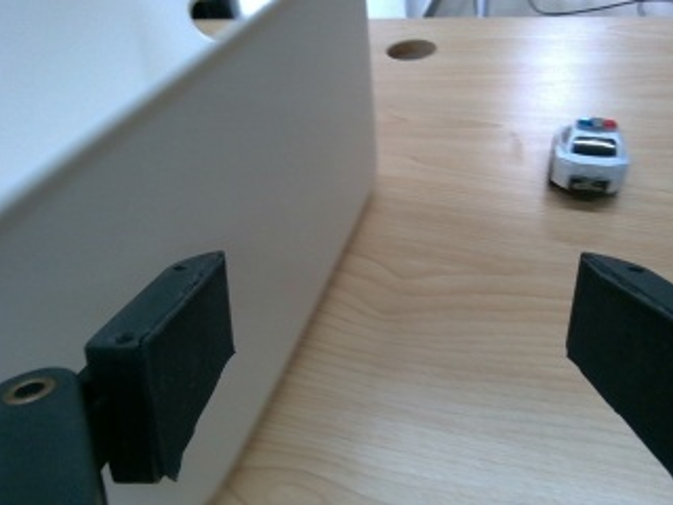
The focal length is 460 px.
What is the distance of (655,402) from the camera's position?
0.233 feet

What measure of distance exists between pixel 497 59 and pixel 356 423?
1.175 ft

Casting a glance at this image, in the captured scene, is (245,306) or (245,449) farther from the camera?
(245,449)

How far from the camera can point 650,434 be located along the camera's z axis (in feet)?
0.235

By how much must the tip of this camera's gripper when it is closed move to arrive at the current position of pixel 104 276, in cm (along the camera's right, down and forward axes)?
(-6.1, -0.2, -1.8)

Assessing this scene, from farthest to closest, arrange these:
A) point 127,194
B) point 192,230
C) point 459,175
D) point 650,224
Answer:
point 459,175
point 650,224
point 192,230
point 127,194

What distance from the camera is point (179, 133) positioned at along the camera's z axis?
0.348 ft

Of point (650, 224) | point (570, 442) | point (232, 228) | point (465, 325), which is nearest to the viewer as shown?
point (232, 228)

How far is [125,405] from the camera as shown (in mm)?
65

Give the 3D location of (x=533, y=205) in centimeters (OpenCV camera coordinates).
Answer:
(11.9, -2.9, 27.1)

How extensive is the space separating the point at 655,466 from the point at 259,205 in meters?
0.177

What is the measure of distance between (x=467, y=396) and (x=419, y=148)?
0.634 feet

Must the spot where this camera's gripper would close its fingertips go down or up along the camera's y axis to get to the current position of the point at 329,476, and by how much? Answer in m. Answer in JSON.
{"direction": "down", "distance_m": 0.083}

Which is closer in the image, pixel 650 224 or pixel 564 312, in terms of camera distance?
pixel 564 312

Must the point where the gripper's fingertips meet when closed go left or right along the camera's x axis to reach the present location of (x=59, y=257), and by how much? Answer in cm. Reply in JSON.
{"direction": "left", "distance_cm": 6.4}

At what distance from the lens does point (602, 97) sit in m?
0.341

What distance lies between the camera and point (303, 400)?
20.6cm

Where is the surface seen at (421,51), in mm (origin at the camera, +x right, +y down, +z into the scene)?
(88, -206, 464)

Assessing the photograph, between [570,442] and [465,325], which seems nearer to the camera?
[570,442]

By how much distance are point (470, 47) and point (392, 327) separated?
334 mm

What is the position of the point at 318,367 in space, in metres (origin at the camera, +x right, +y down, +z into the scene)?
(-0.008, 0.054, 0.217)

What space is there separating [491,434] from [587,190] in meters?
0.156

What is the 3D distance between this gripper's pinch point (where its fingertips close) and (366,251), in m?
0.154

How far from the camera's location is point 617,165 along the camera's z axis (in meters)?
0.245

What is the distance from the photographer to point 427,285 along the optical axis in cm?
24.1

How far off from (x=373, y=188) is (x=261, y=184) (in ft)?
0.472

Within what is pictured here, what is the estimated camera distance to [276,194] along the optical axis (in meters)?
0.181
